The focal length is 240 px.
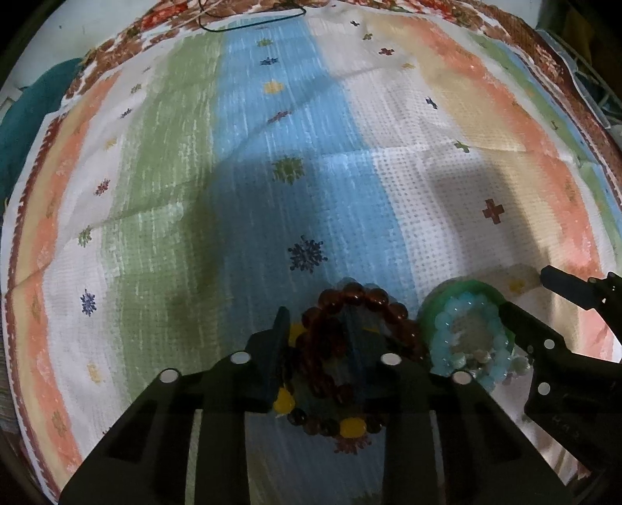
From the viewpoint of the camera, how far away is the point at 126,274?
5.22 inches

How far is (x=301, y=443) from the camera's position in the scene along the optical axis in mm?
106

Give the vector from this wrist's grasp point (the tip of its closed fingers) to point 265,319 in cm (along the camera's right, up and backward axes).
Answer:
(-2.8, -0.1, 0.2)

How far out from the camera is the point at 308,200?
0.481 ft

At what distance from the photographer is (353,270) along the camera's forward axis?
0.14 meters

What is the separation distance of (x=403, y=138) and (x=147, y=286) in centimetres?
21.3

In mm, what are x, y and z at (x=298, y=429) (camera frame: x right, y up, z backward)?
(-9, -97, -109)

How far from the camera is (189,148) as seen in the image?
16.2 cm

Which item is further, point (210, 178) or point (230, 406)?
point (210, 178)

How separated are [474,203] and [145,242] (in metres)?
0.24

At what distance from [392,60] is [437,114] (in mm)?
101

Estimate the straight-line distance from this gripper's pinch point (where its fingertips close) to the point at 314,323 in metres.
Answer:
0.01

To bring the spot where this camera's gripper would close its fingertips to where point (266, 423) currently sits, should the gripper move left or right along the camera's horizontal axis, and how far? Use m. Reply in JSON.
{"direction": "left", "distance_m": 0.027}

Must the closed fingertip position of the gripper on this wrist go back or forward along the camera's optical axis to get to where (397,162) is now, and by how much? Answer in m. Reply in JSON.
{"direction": "forward", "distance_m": 0.022}

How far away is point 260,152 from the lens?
6.14 inches

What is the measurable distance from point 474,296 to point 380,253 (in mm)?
69

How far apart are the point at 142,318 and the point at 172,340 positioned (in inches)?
1.13

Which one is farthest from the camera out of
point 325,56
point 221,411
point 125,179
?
point 325,56

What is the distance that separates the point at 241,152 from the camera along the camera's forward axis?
0.16 m

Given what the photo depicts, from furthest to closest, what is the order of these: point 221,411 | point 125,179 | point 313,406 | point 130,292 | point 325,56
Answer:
point 325,56, point 125,179, point 130,292, point 313,406, point 221,411

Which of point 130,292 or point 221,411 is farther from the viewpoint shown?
point 130,292

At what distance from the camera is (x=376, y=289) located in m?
0.13

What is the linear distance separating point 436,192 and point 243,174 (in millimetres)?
134

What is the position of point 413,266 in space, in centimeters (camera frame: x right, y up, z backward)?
(5.8, -0.6, -13.4)

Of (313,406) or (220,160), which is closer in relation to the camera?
(313,406)

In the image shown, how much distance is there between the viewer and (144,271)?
0.439 feet

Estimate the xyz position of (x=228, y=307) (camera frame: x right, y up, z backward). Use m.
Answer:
(-0.050, -0.029, -0.130)
